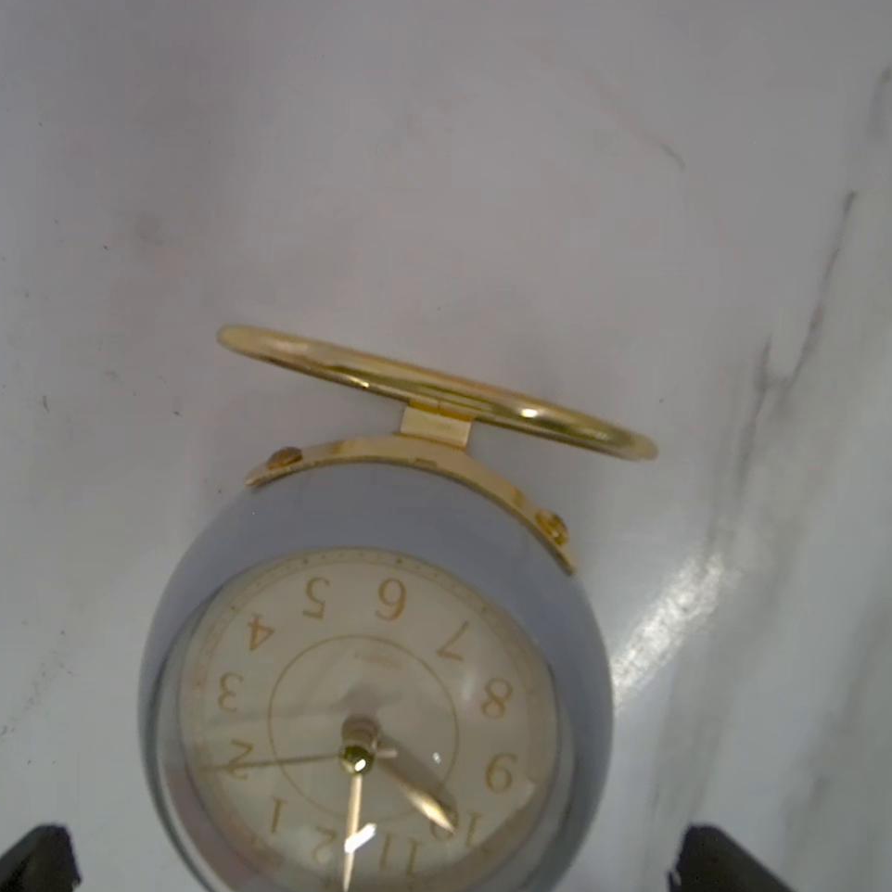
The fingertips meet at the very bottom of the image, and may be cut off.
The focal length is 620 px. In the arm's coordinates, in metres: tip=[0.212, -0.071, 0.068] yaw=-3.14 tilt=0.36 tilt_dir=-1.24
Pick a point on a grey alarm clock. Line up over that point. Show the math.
Grey alarm clock: at (369, 714)
Going straight down, the gripper lands at: (385, 819)
Gap right in the image ≈ -0.003 m
Gap up in the image ≈ 0.018 m
Image right, in the arm's axes = (cos(yaw), sin(yaw)) = (cos(-3.14), sin(-3.14)) = (-1.000, -0.002)
Image up, in the arm's axes = (-sin(yaw), cos(yaw)) = (0.002, -1.000)
Move = gap right · image right + gap up · image up = -0.003 · (-1.000, -0.002) + 0.018 · (0.002, -1.000) = (0.003, -0.018) m
New position = tip + move = (0.212, -0.071) + (0.003, -0.018) = (0.215, -0.089) m
Distance to move = √(0.003² + (-0.018)²) = 0.018 m
Lined up to begin with (within 0.02 m)? 0.018 < 0.02, so yes
